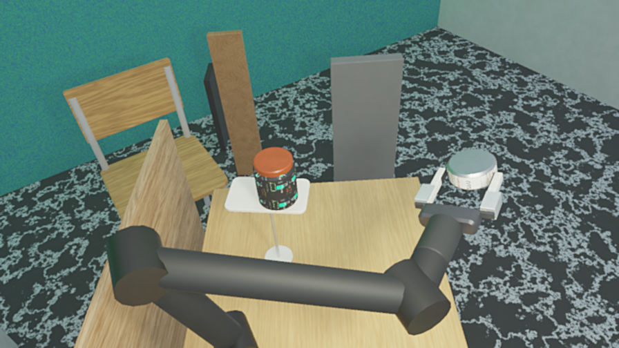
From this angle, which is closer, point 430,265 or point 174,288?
point 174,288

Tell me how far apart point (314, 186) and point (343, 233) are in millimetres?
201

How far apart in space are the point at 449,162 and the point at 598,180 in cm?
198.6

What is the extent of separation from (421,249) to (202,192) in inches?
51.06

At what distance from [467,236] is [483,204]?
4.988 ft

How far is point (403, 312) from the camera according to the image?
24.53 inches

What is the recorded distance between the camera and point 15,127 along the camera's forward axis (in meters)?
2.431

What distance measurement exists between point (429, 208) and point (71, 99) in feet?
4.953

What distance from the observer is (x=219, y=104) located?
2.645 metres

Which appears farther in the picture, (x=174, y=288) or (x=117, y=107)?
(x=117, y=107)

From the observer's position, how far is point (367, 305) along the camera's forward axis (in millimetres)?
627

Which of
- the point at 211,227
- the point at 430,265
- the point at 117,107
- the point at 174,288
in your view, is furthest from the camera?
the point at 117,107

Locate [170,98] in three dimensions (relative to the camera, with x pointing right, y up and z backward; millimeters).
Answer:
(-601, 326, -1971)

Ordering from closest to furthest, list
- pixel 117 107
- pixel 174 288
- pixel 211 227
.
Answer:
pixel 174 288, pixel 211 227, pixel 117 107

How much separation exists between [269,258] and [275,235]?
9.2 cm

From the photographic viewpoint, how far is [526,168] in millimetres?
2488

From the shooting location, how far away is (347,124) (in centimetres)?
212.9

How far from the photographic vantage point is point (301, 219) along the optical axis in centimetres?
127.5

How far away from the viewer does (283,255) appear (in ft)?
3.855

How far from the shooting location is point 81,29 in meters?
2.347

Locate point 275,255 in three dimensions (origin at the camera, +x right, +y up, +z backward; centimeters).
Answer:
(-8.6, -20.9, -117.8)

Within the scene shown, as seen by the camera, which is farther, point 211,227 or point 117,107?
point 117,107

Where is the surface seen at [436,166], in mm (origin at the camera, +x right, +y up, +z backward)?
(710, 40, -2544)
